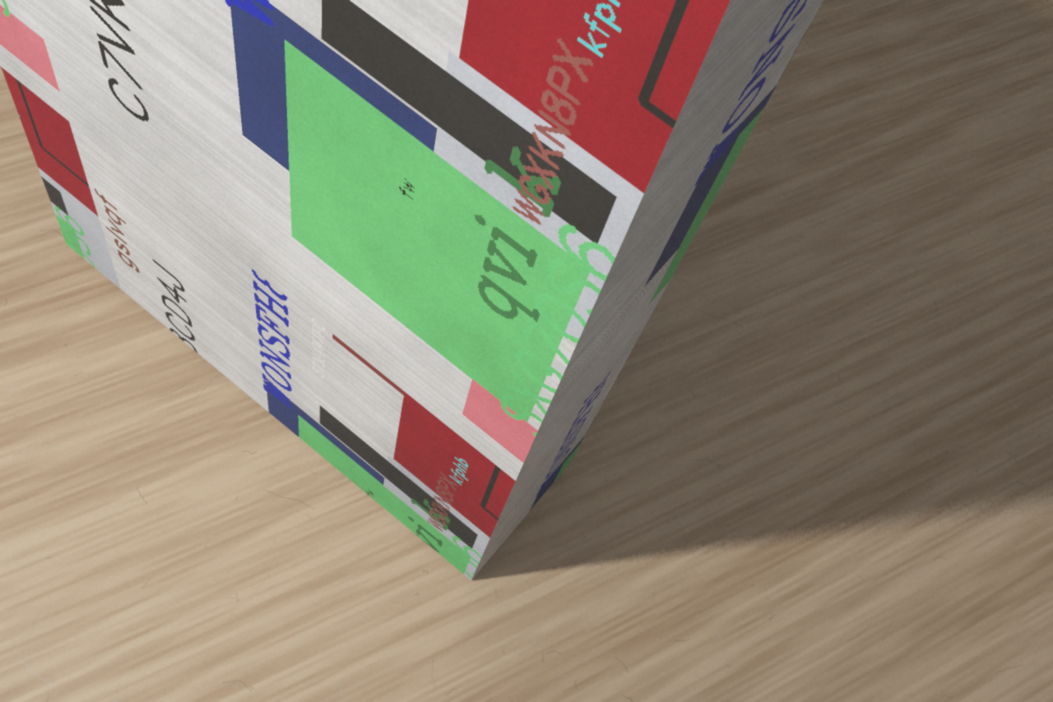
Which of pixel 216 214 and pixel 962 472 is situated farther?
pixel 962 472

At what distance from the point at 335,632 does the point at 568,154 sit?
23.0cm

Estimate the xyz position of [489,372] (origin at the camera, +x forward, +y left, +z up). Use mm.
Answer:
(259, 9, -5)

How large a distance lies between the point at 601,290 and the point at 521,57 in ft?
0.163

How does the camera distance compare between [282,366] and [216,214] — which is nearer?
[216,214]

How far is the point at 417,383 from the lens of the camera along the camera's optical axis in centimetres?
29.1

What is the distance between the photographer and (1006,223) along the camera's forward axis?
0.493 metres

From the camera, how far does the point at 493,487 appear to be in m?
0.308

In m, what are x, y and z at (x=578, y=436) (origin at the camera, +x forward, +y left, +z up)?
(0.365, -0.017, -0.028)

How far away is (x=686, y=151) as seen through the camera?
0.186 metres

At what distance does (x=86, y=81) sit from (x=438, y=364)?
12.1cm

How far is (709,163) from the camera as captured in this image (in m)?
0.216

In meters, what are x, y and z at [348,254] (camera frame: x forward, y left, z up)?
(0.264, 0.042, 0.023)

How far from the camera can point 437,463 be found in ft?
1.057

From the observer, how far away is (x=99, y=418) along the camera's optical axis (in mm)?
384

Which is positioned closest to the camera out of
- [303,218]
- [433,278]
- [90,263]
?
[433,278]

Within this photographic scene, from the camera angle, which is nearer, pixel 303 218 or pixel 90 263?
pixel 303 218

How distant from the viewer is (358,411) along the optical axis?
33.5cm

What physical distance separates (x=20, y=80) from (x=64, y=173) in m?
0.039

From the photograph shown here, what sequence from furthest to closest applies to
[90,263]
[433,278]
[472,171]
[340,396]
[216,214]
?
[90,263]
[340,396]
[216,214]
[433,278]
[472,171]

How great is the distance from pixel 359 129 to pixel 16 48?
14.5cm

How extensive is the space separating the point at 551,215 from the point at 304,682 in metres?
0.217

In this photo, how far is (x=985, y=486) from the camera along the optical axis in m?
0.431
